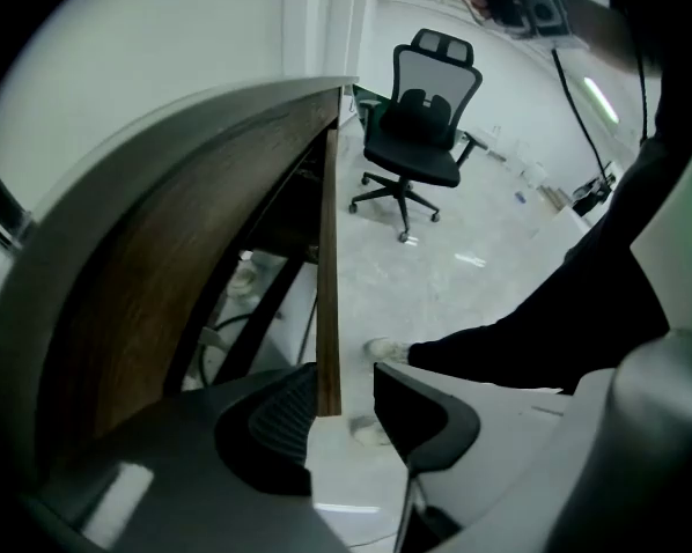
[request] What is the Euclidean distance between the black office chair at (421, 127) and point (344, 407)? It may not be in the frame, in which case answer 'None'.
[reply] Straight line: 1.465 m.
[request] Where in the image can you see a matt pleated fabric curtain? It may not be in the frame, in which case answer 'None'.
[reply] None
